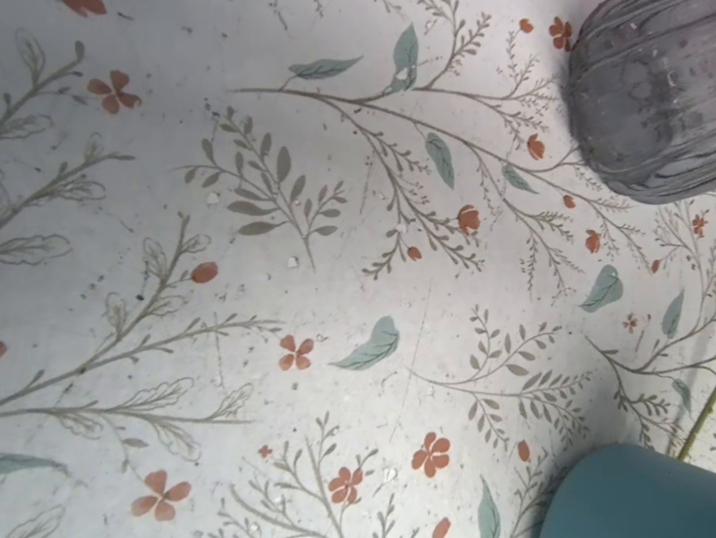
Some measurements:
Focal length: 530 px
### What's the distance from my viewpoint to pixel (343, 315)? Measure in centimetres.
about 20.5 cm

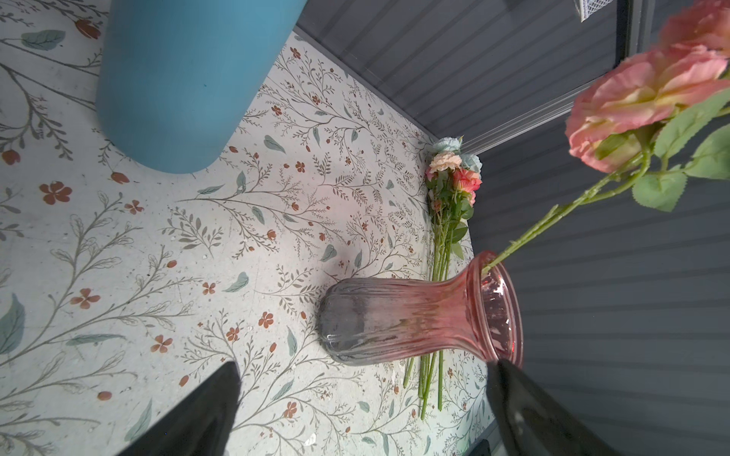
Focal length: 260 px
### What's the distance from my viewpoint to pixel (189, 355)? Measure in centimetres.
about 23.1 cm

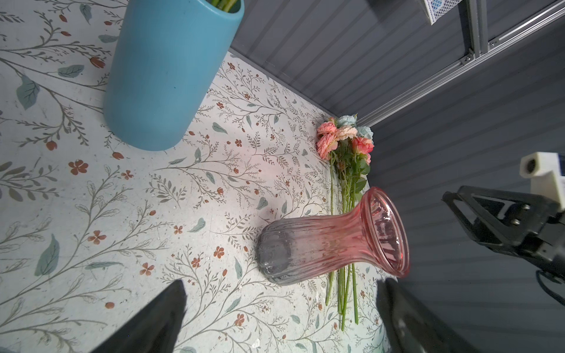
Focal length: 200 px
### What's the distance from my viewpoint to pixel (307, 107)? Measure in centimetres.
about 66.2 cm

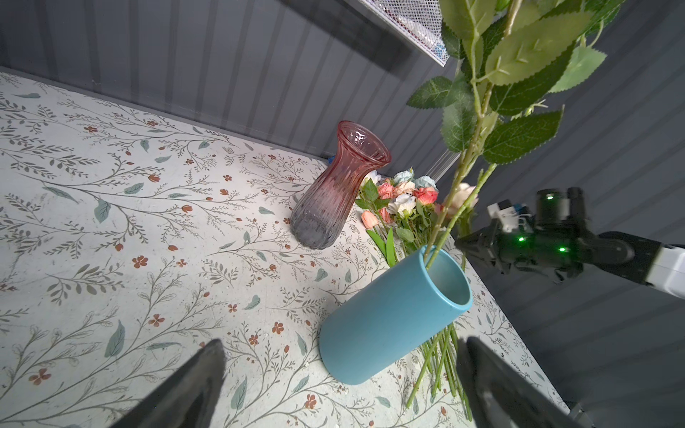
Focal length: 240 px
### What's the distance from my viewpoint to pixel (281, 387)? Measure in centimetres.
about 30.2 cm

